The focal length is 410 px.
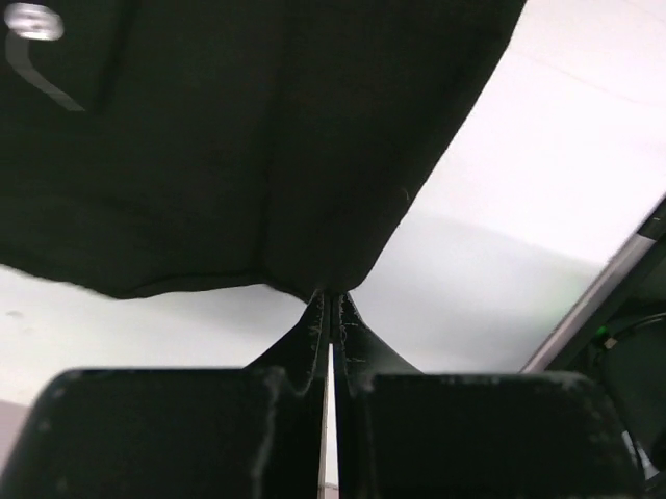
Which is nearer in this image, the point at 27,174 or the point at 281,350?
the point at 281,350

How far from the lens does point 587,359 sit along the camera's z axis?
0.767ft

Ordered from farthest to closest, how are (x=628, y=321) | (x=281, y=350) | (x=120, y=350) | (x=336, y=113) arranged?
(x=120, y=350), (x=628, y=321), (x=336, y=113), (x=281, y=350)

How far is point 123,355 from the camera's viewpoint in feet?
0.912

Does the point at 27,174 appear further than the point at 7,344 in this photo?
No

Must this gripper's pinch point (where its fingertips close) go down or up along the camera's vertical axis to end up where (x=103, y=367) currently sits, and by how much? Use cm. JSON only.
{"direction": "down", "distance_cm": 6.4}

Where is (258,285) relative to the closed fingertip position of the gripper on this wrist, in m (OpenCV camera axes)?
(-0.044, 0.001, 0.088)

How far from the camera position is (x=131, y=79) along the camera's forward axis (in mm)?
177

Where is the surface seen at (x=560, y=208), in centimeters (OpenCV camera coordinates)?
(11.0, -2.2, 19.9)

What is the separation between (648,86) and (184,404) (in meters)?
0.211

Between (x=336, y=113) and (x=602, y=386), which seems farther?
(x=602, y=386)

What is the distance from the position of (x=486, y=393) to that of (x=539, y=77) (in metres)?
0.174

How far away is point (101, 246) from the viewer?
0.229 meters

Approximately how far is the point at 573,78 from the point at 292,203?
0.445 feet

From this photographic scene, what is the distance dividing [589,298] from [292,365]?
21.0 centimetres

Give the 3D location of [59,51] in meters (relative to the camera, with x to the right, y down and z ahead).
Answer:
(-0.116, -0.085, 0.169)

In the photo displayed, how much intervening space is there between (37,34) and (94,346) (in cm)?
19.5

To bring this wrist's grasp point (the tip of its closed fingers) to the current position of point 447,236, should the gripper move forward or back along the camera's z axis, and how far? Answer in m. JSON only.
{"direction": "forward", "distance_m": 0.061}

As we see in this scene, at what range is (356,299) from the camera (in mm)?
238

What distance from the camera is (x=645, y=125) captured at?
17.5 cm

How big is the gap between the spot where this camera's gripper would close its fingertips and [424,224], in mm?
81

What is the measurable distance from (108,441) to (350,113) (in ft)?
0.558

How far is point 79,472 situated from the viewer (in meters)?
0.030

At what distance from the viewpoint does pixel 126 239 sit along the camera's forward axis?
0.226 metres

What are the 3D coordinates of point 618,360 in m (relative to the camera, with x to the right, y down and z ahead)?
(0.148, 0.056, 0.211)

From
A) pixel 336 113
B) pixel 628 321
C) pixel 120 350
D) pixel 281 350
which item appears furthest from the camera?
pixel 120 350

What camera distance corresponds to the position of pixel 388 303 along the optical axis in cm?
23.7
